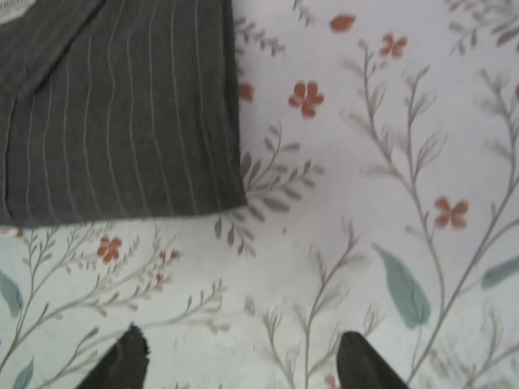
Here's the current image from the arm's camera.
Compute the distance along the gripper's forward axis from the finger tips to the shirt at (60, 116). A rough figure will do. 9 centimetres ahead.
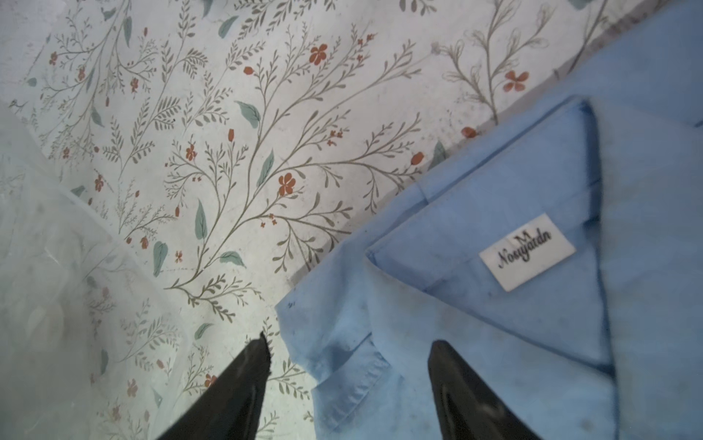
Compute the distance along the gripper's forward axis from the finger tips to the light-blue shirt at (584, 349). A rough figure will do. 1 centimetre ahead.
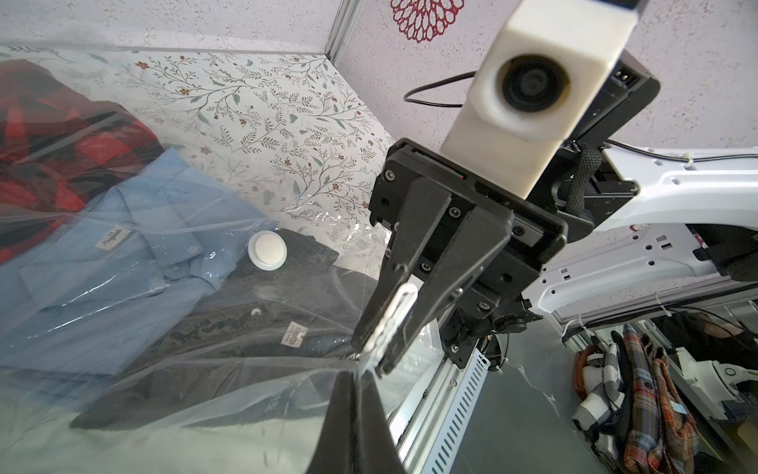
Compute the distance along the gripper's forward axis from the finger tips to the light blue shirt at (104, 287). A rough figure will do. 18 centimetres ahead.
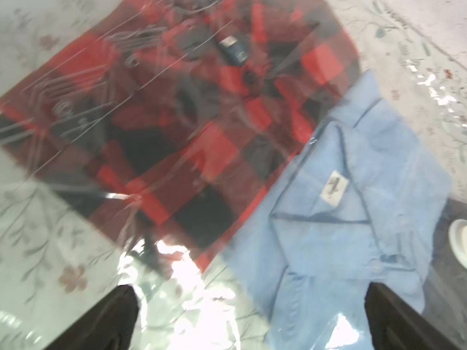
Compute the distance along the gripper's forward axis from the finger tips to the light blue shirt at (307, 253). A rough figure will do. 11 centimetres ahead.
